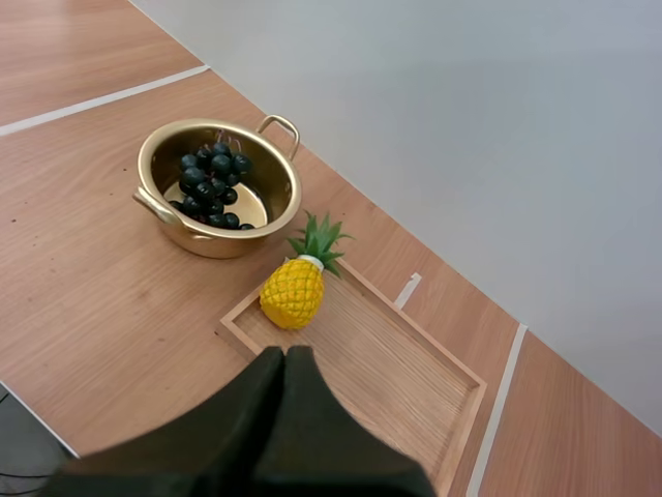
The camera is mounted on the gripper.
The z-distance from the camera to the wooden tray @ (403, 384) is 43 cm.
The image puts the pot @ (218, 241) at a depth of 39 cm.
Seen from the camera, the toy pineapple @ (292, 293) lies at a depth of 37 cm.
